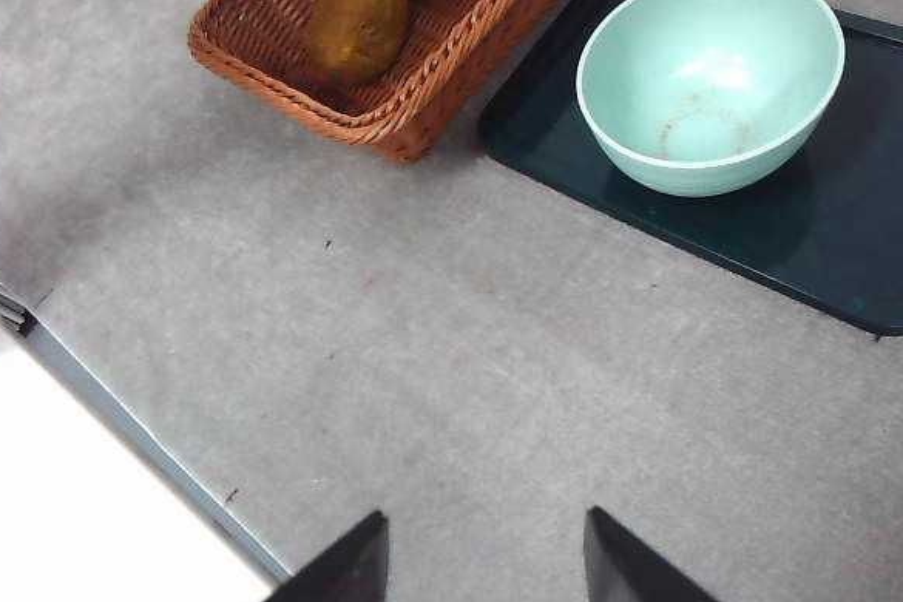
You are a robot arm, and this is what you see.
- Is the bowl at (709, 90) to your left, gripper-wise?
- no
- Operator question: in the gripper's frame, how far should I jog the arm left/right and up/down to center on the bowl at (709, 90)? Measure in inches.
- It's 4.9 inches to the right and 2.9 inches up in the gripper's frame.
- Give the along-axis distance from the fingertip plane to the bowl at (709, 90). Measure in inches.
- It's 12.1 inches.
